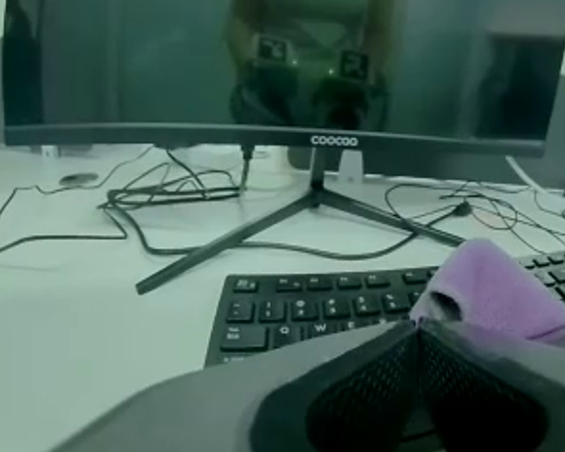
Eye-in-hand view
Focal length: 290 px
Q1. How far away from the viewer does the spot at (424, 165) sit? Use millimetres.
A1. about 457 millimetres

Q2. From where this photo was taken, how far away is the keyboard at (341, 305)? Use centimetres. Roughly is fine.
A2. about 18 centimetres

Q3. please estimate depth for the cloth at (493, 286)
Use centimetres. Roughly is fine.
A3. about 11 centimetres

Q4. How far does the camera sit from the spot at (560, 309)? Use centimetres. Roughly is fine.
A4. about 9 centimetres

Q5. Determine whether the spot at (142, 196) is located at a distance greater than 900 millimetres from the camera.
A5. no

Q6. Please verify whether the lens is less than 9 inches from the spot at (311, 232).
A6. no

